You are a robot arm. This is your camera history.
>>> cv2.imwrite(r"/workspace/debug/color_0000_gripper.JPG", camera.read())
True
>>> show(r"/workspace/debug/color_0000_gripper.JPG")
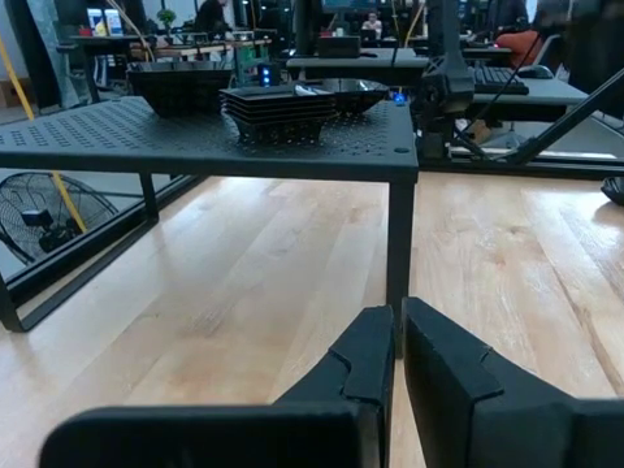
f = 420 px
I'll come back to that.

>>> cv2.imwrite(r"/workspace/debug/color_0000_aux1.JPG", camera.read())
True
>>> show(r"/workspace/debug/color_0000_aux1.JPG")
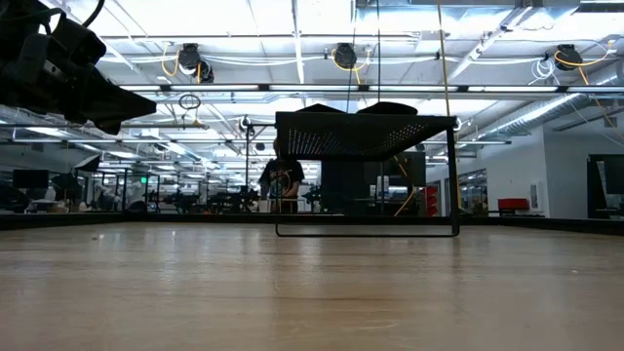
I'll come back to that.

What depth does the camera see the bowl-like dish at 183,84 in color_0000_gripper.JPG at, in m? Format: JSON {"estimate_m": 0.374}
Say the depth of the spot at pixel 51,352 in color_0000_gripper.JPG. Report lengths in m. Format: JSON {"estimate_m": 0.358}
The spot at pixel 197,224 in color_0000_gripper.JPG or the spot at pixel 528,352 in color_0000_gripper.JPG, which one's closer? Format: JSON {"estimate": "spot at pixel 528,352 in color_0000_gripper.JPG"}
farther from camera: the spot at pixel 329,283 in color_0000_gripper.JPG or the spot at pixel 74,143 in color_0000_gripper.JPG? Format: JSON {"estimate": "spot at pixel 329,283 in color_0000_gripper.JPG"}
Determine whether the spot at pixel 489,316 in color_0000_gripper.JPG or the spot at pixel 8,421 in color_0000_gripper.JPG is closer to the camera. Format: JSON {"estimate": "spot at pixel 8,421 in color_0000_gripper.JPG"}
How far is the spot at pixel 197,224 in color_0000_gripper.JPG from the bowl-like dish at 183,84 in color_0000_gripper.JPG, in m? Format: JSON {"estimate_m": 0.234}
